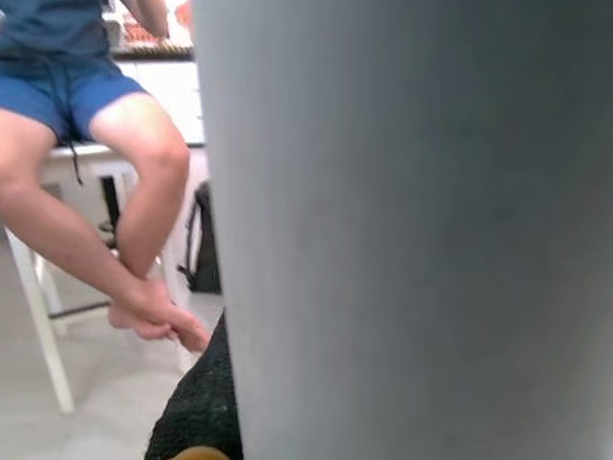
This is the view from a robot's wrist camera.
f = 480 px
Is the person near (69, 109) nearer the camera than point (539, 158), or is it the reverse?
point (539, 158)
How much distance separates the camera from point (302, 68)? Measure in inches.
1.8 in
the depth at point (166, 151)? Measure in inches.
34.6 in
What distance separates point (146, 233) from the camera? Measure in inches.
35.3 in
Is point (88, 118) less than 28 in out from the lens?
no
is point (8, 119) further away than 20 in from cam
yes
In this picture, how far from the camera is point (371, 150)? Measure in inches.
1.8 in
